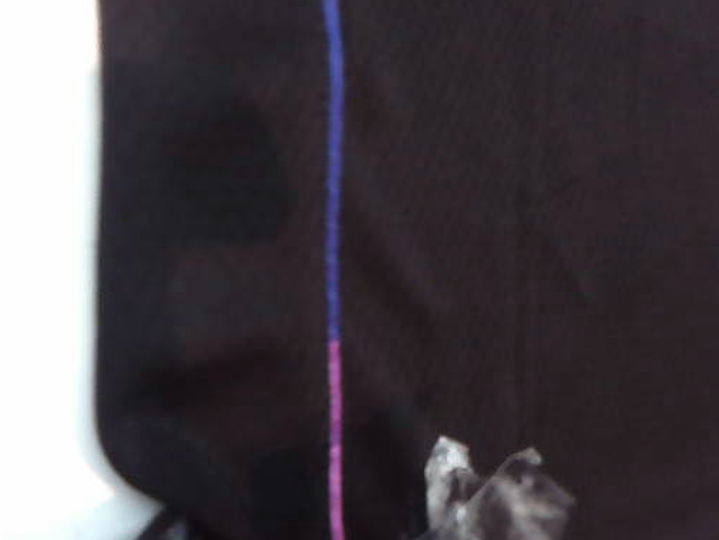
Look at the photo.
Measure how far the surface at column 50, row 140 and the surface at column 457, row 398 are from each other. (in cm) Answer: Approximately 9.1 centimetres
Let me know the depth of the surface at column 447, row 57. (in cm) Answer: Approximately 12.9 centimetres
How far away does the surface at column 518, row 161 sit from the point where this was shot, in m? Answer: Approximately 0.142 metres
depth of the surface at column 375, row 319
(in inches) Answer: Approximately 4.8 inches
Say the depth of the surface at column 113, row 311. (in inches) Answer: Approximately 3.7 inches
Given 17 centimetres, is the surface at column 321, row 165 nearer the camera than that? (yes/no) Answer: Yes
